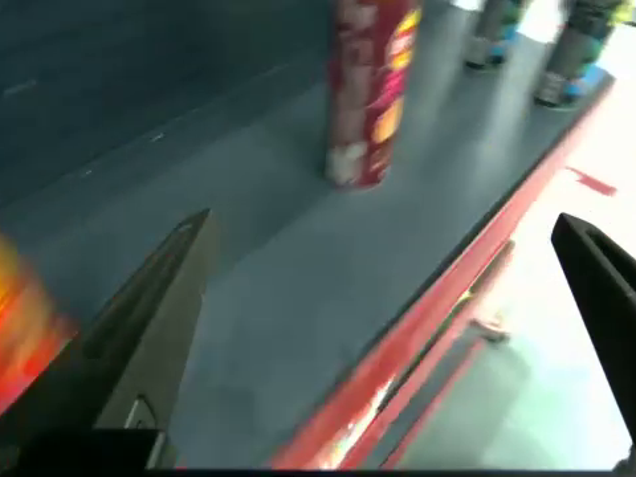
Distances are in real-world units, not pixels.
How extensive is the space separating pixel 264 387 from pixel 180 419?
61 mm

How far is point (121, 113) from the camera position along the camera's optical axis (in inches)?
16.49

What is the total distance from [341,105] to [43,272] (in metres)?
0.30

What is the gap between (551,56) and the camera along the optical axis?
534 millimetres

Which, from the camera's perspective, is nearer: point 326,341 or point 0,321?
point 0,321

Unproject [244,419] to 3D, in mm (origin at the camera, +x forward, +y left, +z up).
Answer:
(314, 52, -130)

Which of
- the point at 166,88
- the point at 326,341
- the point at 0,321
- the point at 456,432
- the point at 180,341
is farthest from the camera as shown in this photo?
the point at 456,432

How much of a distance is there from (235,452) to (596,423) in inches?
53.20

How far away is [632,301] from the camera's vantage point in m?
0.09

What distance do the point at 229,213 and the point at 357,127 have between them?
0.15m

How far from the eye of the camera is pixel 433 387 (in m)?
1.17

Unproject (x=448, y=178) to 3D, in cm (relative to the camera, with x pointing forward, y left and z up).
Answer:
(47.2, -14.6, 6.6)

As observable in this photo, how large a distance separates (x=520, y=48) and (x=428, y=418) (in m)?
0.98

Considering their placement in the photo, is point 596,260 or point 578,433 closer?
point 596,260

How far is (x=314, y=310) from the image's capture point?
37.0 cm

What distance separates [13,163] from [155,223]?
0.390ft

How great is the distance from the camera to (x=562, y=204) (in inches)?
34.62

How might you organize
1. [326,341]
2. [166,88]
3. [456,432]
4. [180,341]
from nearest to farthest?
[180,341], [326,341], [166,88], [456,432]

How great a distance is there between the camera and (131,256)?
41.2 cm

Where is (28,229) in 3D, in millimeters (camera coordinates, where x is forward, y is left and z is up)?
(412, 258, 7)

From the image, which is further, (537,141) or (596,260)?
(537,141)

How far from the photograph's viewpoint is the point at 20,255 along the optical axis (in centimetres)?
41.6

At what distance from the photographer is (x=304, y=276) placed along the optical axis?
393 millimetres
